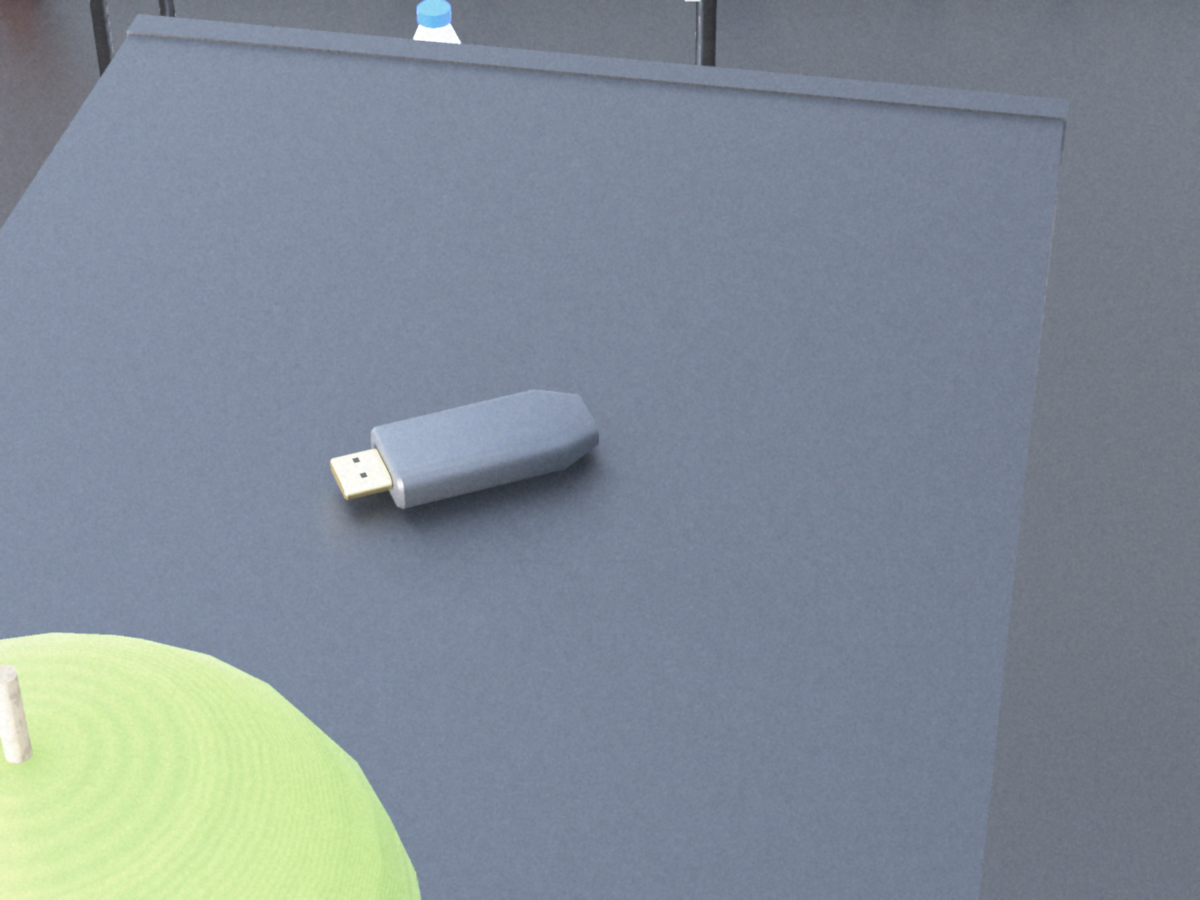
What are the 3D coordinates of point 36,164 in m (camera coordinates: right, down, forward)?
(-0.624, -0.316, 2.946)

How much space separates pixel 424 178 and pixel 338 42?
4.8cm

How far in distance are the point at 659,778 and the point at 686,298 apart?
4.12 inches

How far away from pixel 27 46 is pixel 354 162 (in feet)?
9.205

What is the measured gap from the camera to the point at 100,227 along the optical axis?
1.426 ft

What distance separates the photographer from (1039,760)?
2214 millimetres

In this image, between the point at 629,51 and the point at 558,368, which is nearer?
the point at 558,368

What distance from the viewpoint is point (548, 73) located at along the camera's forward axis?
1.548ft

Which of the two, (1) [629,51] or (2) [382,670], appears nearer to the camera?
(2) [382,670]

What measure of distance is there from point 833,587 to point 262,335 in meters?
0.103

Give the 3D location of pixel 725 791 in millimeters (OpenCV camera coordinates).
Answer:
(16, 43, 334)

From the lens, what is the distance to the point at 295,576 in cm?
36.7

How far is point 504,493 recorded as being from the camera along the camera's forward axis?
1.249ft

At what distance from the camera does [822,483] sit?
0.382 m

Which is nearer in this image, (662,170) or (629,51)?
(662,170)

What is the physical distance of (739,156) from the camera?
1.476 feet

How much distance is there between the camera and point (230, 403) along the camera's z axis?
39.8cm

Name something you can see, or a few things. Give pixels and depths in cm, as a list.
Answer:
- plug (470, 448): 37.8 cm
